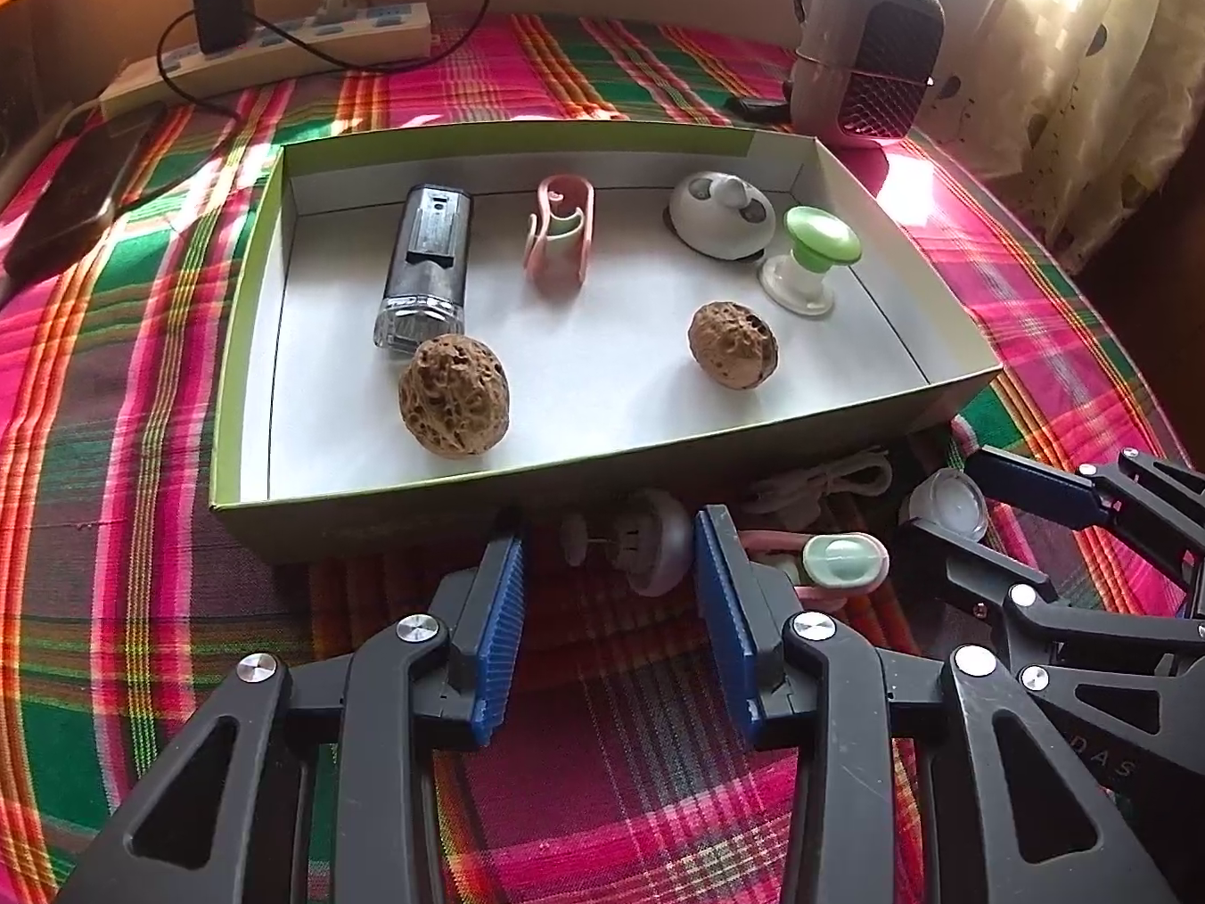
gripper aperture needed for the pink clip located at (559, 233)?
2.2 cm
